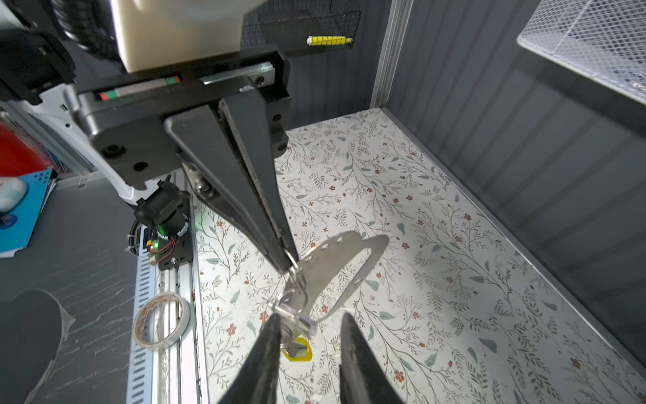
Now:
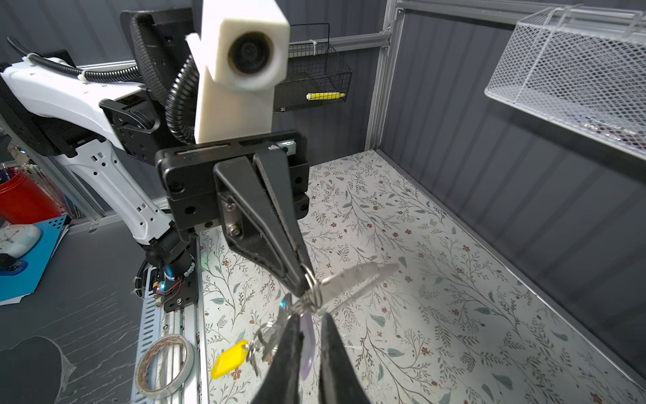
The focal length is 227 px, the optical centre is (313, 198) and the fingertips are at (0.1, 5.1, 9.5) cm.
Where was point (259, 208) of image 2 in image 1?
[234, 187]
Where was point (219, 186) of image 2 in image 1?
[177, 148]
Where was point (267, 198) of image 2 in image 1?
[244, 172]
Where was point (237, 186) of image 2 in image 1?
[200, 157]
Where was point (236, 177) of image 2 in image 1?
[199, 145]
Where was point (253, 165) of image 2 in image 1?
[221, 121]
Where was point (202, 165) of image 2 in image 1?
[145, 120]
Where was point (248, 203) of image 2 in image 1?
[217, 178]
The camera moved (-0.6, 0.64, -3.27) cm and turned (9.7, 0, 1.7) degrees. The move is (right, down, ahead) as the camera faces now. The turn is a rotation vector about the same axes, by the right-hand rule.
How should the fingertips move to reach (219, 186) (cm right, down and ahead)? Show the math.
Match in image 1: (177, 148)
Lens distortion: small
Without the rotation = (177, 148) rotated by (-9.7, 0, -1.7) degrees = (179, 191)
Parallax in x = 179 - 219 = -40 px
Pixels from centre = 179 - 313 = -134 px
Depth = (focal length * move right - pixels from centre * move ahead) / parallax = (227 * (-0.6) - (-134) * (-3.27)) / (-40) = (-136.2 - 438.18) / (-40) = -574.38 / (-40) = 14.4 cm
Right of the camera = (x - centre x) * depth / focal length = (219 - 313) * 14.4 / 227 = -6.0 cm
Down from the camera = (y - centre y) * depth / focal length = (186 - 198) * 14.4 / 227 = -0.8 cm
From the fingertips = (right, down, depth) - fingertips = (-6.0, -0.8, 14.4) - (0.1, 5.1, 9.5) = (-6.1, -5.9, 4.9) cm
Between the fingers? no
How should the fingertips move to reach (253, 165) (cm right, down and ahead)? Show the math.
Match in image 1: (221, 121)
Lens distortion: small
Without the rotation = (221, 121) rotated by (-9.7, 0, -1.7) degrees = (223, 164)
Parallax in x = 223 - 253 = -30 px
Pixels from centre = 223 - 313 = -90 px
Depth = (focal length * move right - pixels from centre * move ahead) / parallax = (227 * (-0.6) - (-90) * (-3.27)) / (-30) = (-136.2 - 294.3) / (-30) = -430.5 / (-30) = 14.3 cm
Right of the camera ≈ -3.8 cm
Down from the camera ≈ -1.9 cm
From the fingertips = (right, down, depth) - fingertips = (-3.8, -1.9, 14.3) - (0.1, 5.1, 9.5) = (-3.9, -7.0, 4.8) cm
Between the fingers? no
